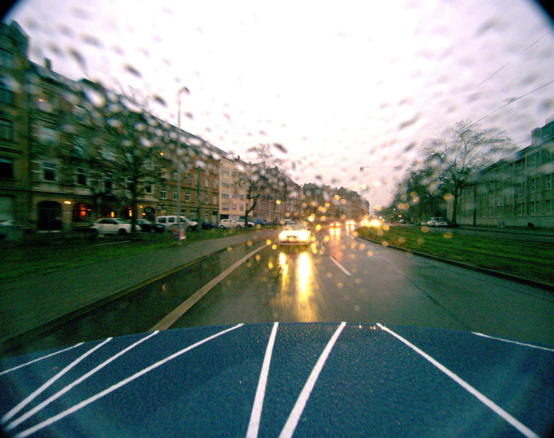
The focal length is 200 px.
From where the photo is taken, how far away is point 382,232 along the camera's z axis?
21928mm

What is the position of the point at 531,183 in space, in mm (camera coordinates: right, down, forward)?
(39772, -5590, 31286)

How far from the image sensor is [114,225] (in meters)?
16.2

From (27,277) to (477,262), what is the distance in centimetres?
1397

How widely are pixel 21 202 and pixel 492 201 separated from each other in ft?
241

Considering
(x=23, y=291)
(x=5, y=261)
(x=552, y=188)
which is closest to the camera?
(x=23, y=291)

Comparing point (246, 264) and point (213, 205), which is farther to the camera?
point (213, 205)

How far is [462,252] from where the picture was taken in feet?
29.1

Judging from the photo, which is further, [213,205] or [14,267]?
[213,205]

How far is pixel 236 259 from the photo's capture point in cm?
884

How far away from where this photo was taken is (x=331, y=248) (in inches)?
463

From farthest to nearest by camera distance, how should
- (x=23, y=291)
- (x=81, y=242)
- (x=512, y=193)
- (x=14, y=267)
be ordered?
(x=512, y=193), (x=81, y=242), (x=14, y=267), (x=23, y=291)

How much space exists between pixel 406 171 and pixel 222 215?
4905cm

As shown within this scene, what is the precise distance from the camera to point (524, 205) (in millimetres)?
31874

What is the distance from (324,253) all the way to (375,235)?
1020 centimetres

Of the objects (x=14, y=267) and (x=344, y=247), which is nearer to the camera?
(x=14, y=267)

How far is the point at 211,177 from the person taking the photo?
4215 cm

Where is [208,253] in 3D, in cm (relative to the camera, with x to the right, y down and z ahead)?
(-334, 169, 966)

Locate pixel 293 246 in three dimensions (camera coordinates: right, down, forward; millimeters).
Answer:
(991, 1715, 12157)

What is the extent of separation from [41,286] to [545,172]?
50465mm

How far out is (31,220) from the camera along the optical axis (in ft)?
65.1

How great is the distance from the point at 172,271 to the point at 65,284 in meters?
2.42

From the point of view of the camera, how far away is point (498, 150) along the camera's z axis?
28.3 m
